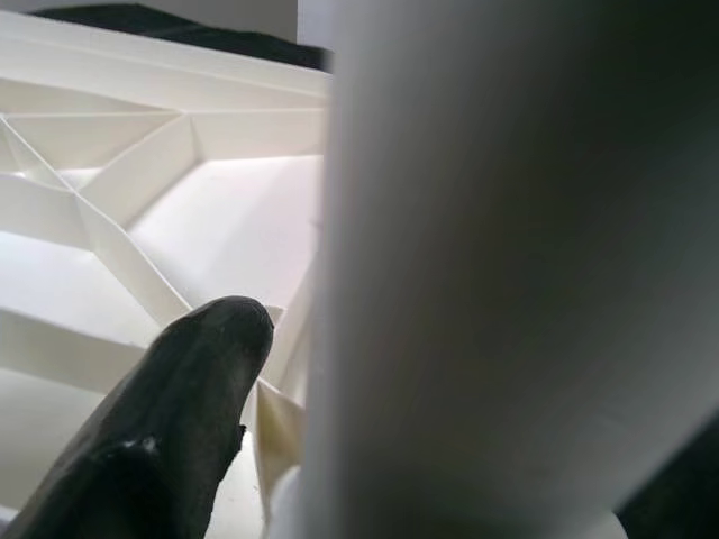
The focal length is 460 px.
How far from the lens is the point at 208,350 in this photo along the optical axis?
0.245ft

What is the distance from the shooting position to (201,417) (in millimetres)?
61

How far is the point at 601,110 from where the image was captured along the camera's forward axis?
0.129m

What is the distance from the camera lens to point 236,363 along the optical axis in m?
0.075

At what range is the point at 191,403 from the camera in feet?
0.205

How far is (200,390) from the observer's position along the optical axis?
0.214ft

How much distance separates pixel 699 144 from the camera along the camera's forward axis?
0.430ft
